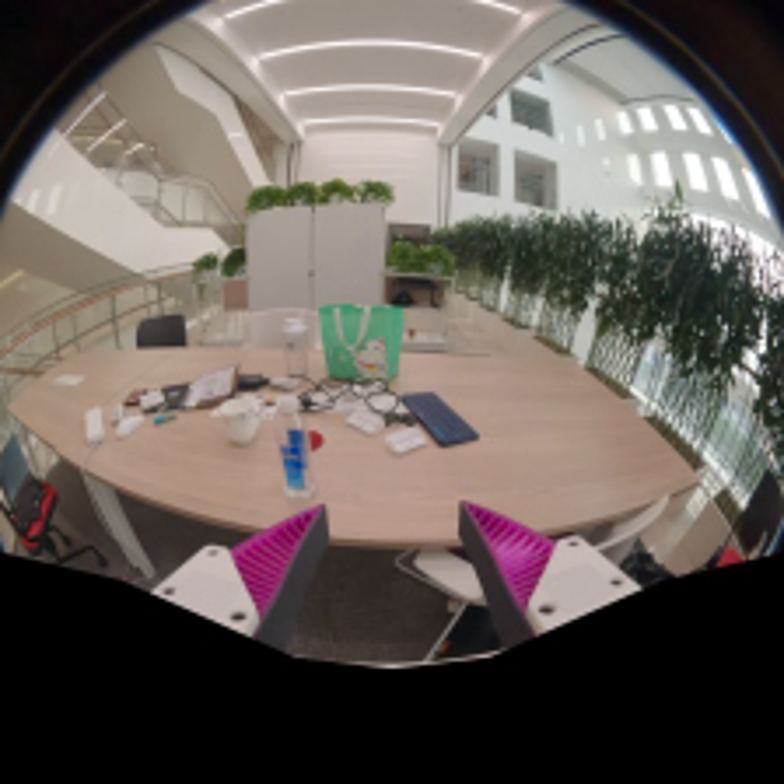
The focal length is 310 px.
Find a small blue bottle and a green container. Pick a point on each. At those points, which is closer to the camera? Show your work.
Small blue bottle: pixel (299, 456), depth ~ 52.4 cm
Green container: pixel (362, 341), depth ~ 102.0 cm
Depths: 52.4 < 102.0
Answer: small blue bottle
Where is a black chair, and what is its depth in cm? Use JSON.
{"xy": [159, 334], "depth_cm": 169.0}
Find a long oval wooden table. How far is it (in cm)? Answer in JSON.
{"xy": [526, 449], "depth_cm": 74.9}
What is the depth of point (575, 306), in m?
2.64
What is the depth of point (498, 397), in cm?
103.8
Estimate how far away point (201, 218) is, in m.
4.45
